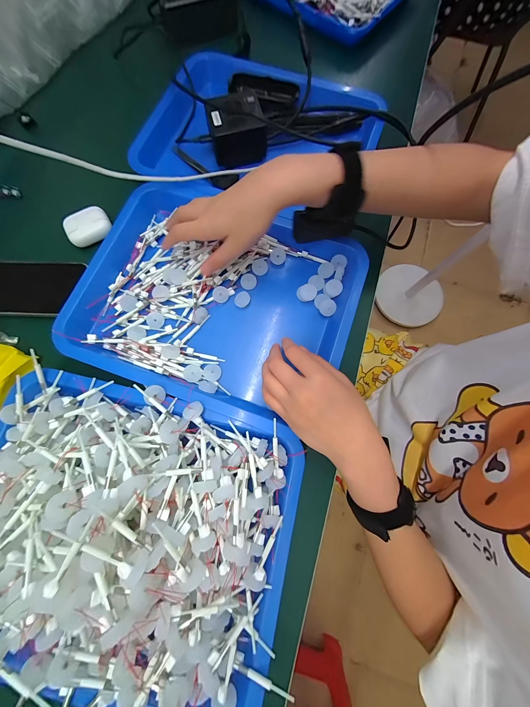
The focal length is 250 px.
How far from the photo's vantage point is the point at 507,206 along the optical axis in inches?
8.94

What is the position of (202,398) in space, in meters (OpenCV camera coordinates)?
(-0.069, 0.049, 0.269)

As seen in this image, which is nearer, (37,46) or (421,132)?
(37,46)

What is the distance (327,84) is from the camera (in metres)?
0.380

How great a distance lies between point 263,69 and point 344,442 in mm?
554

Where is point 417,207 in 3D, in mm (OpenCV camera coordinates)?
(164, -157, 266)

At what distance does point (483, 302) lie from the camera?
1177 millimetres

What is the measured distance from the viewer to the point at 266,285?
335 millimetres

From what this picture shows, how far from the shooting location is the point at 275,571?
0.234 meters

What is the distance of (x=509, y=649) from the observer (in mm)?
190

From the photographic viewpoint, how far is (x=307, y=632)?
82.5 cm

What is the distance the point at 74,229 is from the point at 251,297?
258mm

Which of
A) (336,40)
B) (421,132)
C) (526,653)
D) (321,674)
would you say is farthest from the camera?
(421,132)

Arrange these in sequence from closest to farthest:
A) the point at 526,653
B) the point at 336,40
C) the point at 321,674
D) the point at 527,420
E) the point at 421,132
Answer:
the point at 526,653 → the point at 527,420 → the point at 336,40 → the point at 321,674 → the point at 421,132

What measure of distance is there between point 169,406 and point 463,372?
14.63 inches

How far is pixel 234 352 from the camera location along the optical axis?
0.311 meters

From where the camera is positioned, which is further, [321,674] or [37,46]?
[321,674]

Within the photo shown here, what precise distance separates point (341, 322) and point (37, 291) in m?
0.500

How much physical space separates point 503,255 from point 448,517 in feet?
0.966

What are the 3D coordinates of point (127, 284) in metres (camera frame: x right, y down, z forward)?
(-0.184, -0.093, 0.330)

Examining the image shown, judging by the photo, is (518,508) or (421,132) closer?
(518,508)

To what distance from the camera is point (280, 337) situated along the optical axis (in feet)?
1.038

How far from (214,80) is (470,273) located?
4.363 ft
